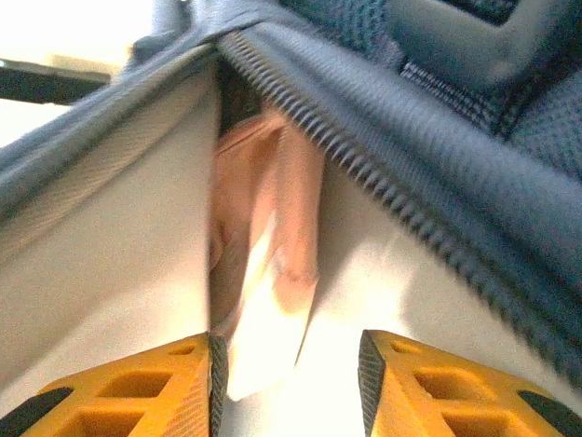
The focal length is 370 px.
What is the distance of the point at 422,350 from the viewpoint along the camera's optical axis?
7.8 cm

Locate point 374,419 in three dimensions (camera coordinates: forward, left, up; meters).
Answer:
(0.079, -0.018, -0.044)

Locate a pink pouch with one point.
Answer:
[275,209]

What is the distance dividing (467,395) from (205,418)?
2.02 inches

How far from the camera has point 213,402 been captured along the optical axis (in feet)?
0.27

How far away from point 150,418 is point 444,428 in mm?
44

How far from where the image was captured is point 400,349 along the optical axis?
80 millimetres

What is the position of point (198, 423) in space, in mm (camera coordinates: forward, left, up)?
(70, 18, -39)

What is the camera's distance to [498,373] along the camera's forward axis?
0.07m

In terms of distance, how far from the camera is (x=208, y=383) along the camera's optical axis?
0.08m

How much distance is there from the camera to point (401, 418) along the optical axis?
0.202ft

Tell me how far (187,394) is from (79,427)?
17 mm

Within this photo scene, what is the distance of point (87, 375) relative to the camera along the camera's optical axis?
0.224 ft

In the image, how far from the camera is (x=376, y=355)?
78mm

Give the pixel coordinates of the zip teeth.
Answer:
(386,181)
